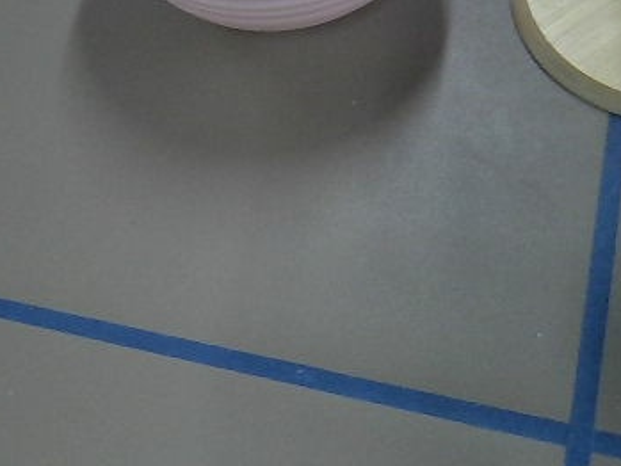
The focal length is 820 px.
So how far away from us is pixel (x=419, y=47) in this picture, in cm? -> about 43.9 centimetres
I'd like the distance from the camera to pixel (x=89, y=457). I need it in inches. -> about 14.6 inches
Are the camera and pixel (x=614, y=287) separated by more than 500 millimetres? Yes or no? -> no
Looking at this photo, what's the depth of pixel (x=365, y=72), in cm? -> about 43.6 centimetres
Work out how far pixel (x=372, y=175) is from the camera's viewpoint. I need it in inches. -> about 16.3 inches
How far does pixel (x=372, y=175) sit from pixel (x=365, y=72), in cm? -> about 5.9 centimetres
